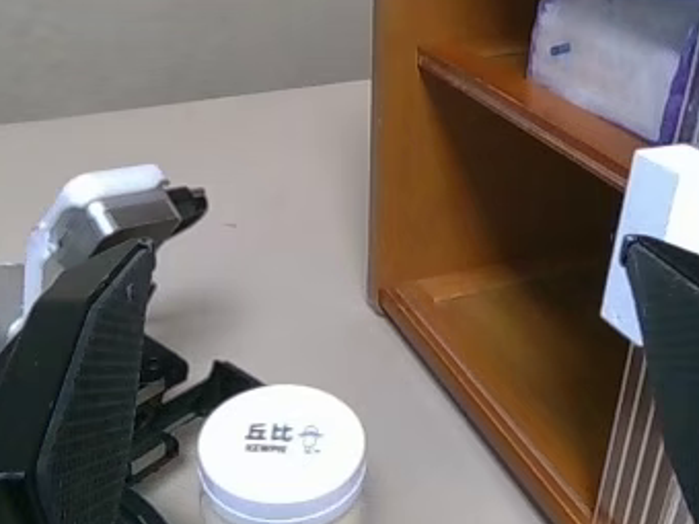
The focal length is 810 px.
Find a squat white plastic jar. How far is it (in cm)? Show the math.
Location: (282, 451)
Opposite edges: (202, 499), (360, 504)
Span in pixels = sqrt((360 - 202)^2 + (504 - 499)^2) = 158 px
Real span ≈ 4.9 cm
Depth = focal length * real span / span in pixels = 810 * 4.9 / 158 = 25.1 cm
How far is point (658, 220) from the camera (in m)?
0.217
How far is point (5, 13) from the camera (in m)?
1.004
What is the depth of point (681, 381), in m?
0.092
